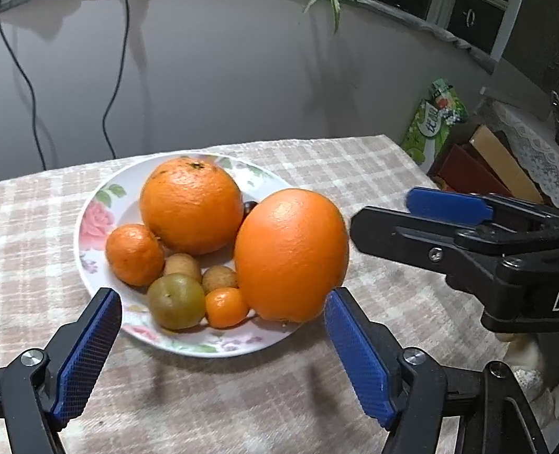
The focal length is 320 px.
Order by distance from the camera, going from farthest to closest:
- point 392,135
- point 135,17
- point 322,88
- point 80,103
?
1. point 392,135
2. point 322,88
3. point 80,103
4. point 135,17

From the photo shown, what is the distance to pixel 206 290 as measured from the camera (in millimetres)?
198

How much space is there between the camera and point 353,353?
92 mm

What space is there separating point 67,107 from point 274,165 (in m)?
0.32

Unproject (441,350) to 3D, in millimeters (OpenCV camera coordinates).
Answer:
(139, 103, 232)

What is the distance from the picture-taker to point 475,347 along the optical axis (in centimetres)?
24.2

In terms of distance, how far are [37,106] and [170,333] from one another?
403 mm

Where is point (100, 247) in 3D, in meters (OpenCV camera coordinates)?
(-0.118, 0.016, 0.191)

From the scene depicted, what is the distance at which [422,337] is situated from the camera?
0.24m

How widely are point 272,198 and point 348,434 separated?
15.6cm

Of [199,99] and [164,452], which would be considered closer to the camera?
[164,452]

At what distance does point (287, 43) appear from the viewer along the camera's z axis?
1.573 feet

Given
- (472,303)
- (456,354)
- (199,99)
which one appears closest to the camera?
(456,354)

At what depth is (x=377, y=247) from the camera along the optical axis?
124 mm

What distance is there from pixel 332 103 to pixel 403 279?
0.46m

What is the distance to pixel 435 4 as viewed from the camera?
4.833 feet

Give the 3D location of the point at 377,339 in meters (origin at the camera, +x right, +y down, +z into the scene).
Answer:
(0.030, 0.033, 0.088)

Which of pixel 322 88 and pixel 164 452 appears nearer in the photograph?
pixel 164 452

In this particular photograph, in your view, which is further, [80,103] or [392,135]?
[392,135]

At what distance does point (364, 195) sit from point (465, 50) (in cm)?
73.5

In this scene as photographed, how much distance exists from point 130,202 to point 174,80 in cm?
29.2

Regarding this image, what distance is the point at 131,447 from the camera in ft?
0.44

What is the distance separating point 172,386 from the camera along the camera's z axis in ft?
0.55
